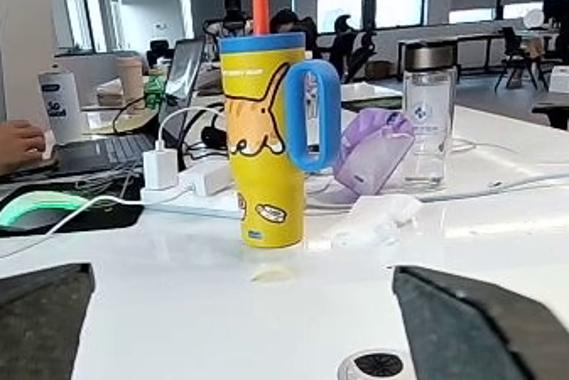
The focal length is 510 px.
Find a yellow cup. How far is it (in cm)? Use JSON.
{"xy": [265, 73], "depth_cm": 47.4}
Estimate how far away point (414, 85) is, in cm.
65.6
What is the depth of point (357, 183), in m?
0.657
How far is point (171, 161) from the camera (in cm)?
69.4
